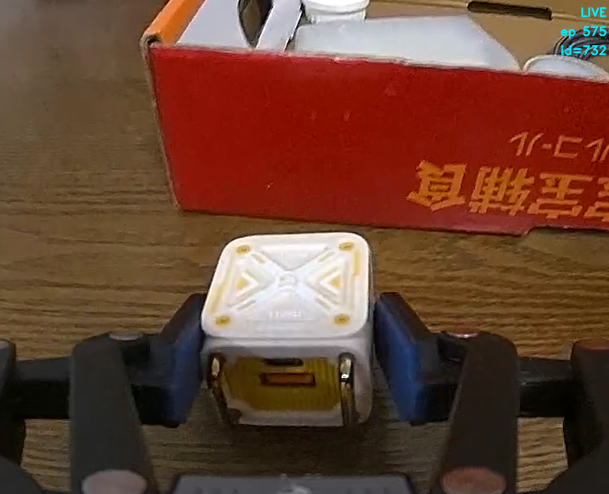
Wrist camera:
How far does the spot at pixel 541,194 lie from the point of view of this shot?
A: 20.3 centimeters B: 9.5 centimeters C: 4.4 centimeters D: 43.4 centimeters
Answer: A
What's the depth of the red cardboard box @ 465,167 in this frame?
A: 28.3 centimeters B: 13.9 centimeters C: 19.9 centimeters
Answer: C
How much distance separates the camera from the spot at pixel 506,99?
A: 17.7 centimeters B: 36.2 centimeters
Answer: A
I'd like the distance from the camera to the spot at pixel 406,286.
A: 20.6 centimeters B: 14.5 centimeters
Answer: A
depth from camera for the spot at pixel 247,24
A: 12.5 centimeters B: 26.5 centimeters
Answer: B
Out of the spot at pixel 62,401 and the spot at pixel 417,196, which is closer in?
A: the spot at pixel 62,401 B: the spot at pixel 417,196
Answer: A
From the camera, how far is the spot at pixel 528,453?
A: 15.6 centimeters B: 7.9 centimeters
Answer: A
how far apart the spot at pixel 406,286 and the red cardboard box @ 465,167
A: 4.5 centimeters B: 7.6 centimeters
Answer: A
